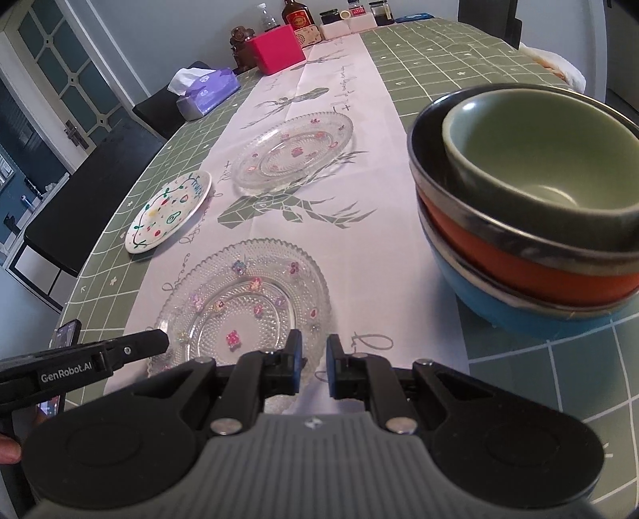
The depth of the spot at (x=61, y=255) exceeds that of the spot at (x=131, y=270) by 59 mm.
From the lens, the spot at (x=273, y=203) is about 278 mm away.
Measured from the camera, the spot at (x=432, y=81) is 344 mm away.
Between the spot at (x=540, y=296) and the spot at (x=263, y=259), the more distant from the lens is the spot at (x=263, y=259).
